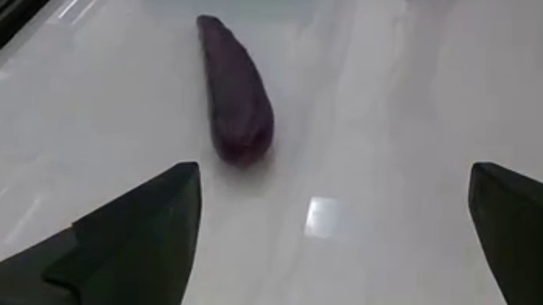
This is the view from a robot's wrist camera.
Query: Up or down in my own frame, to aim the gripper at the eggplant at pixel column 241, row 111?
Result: Move down.
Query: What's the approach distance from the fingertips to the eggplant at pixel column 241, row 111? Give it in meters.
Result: 0.196 meters ahead.
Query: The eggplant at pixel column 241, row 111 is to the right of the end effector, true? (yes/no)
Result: No
